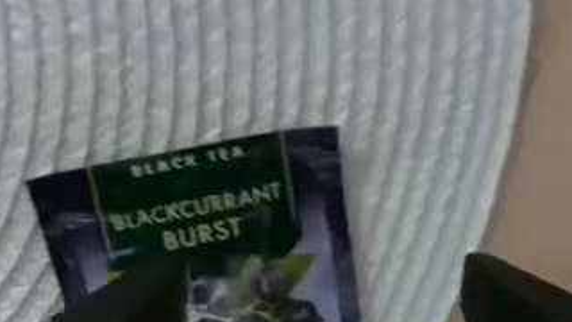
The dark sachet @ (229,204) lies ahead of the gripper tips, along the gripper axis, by 0.021 m.
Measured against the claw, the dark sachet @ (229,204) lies left.
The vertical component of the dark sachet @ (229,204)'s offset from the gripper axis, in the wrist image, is 0.007 m up.
